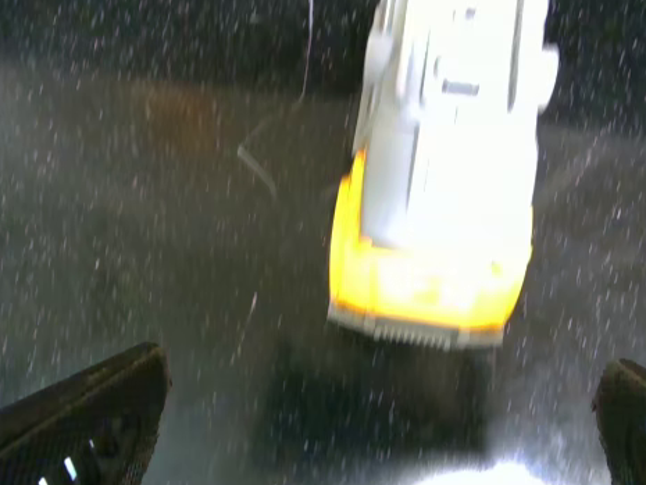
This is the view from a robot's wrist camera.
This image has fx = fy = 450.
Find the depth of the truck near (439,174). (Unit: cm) 10.6 cm or so.
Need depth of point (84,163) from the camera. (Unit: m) It's roughly 0.190 m from the lens.
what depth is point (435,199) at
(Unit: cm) It's 10.6 cm away.
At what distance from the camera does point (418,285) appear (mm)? About 118 mm from the camera.
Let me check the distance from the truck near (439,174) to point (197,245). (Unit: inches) About 4.2 in apart.
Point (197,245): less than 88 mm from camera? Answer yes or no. no
